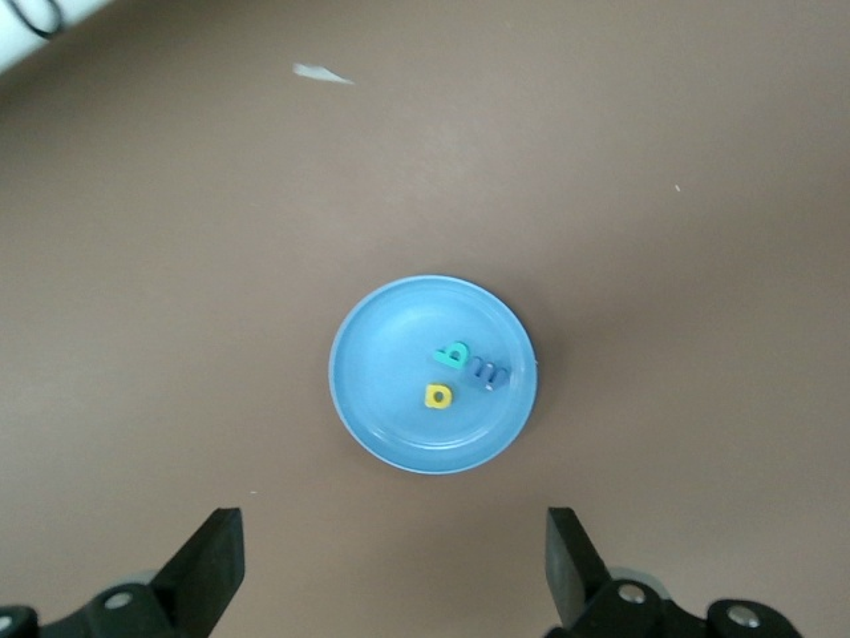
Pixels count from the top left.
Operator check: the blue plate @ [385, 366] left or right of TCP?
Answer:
left
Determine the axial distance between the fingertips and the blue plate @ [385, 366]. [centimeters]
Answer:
35.0 cm
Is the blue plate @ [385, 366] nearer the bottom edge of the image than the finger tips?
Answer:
no
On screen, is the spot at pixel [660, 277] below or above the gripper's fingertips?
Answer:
above
